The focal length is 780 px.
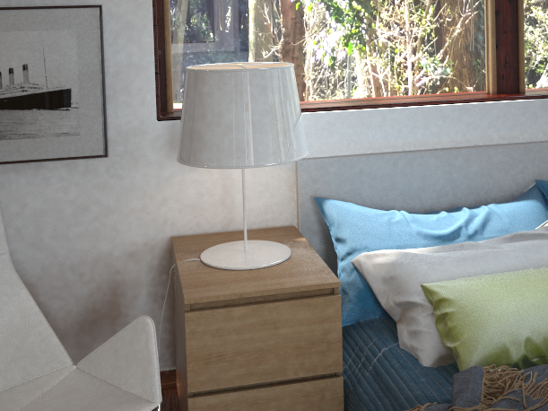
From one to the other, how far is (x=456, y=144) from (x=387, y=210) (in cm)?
40

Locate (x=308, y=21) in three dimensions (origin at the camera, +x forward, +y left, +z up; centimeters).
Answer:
(282, -13, 67)

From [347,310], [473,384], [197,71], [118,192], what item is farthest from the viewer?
[118,192]

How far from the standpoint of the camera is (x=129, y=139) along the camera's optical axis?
2666 millimetres

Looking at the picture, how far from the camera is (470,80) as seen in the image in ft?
9.82

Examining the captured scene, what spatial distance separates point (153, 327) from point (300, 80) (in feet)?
3.72

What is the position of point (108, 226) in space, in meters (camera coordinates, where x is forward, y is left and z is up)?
(2.72, 0.55, -0.06)

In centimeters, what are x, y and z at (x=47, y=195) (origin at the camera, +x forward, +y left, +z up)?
(266, 74, 4)

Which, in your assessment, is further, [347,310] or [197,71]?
[347,310]

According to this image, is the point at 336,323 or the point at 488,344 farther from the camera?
the point at 336,323

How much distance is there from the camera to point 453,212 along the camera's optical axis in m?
2.77

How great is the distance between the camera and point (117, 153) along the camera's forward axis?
8.76 ft

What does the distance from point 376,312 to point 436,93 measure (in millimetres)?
924

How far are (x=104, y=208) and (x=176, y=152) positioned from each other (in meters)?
0.30

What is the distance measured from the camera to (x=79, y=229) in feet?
8.87

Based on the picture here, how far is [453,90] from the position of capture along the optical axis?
299 centimetres

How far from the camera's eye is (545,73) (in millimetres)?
3046

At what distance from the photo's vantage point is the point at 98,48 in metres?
2.54

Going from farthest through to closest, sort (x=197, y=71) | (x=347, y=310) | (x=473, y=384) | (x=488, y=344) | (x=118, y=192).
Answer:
(x=118, y=192) → (x=347, y=310) → (x=197, y=71) → (x=488, y=344) → (x=473, y=384)

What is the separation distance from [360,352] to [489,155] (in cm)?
93

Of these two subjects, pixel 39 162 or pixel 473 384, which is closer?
pixel 473 384

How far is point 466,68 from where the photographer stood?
298 cm

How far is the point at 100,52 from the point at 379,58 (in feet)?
3.38
